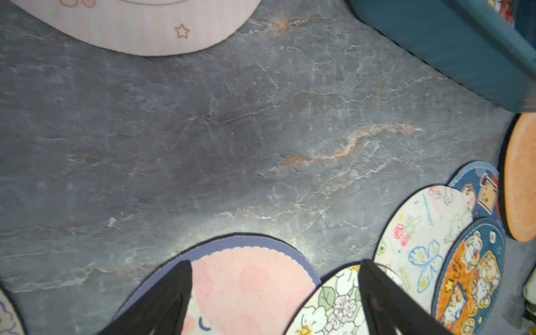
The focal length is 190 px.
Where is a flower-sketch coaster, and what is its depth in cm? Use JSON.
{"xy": [427, 224], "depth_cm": 22.4}
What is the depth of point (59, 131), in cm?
10.7
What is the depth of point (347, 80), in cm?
16.9
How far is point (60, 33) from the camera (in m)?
0.104
